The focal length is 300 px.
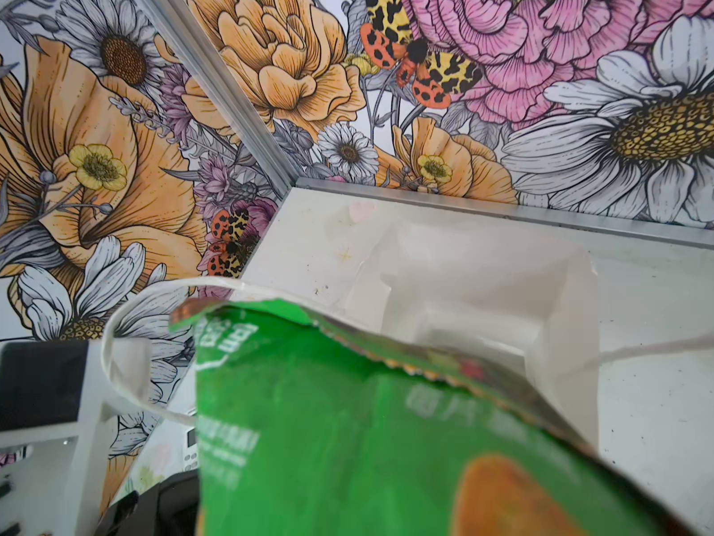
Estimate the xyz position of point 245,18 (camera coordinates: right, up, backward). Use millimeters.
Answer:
(-153, 322, -445)

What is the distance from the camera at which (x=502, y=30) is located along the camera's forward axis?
0.311 meters

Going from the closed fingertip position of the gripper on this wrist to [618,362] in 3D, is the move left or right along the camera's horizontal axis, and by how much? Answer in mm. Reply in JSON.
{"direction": "right", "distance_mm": 303}

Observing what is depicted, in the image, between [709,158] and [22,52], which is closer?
[709,158]

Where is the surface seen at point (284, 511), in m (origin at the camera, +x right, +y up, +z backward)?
(-0.015, -0.049, -0.063)

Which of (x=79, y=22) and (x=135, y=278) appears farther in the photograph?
(x=135, y=278)

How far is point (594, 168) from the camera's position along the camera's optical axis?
37.7 cm

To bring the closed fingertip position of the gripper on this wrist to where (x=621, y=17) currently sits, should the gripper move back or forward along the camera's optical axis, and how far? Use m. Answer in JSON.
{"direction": "forward", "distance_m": 0.170}

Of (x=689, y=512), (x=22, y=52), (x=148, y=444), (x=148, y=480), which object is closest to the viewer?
(x=689, y=512)

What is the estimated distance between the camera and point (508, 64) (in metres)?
0.332

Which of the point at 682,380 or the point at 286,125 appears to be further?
the point at 286,125

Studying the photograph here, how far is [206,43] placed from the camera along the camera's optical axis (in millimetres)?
506

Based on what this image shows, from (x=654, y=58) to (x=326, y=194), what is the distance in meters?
0.493

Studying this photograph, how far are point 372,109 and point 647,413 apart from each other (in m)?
0.501

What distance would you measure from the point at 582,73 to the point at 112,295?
67.4cm

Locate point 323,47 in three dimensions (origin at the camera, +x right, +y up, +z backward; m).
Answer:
(-0.044, 0.277, -0.424)

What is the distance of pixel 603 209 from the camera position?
0.422m

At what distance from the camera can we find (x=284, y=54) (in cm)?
46.2

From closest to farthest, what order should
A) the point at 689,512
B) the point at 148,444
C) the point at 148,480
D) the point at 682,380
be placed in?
the point at 689,512 < the point at 682,380 < the point at 148,480 < the point at 148,444

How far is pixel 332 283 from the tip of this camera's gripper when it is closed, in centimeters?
43.7

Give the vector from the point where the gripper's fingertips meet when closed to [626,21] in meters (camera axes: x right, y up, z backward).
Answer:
(0.233, 0.257, -0.170)

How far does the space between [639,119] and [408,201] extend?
12.70 inches

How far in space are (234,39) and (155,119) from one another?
16.6 cm

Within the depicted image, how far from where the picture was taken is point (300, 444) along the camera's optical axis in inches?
2.47

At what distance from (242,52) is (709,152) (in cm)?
61.8

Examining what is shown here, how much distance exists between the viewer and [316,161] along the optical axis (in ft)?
2.130

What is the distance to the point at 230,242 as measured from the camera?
643 millimetres
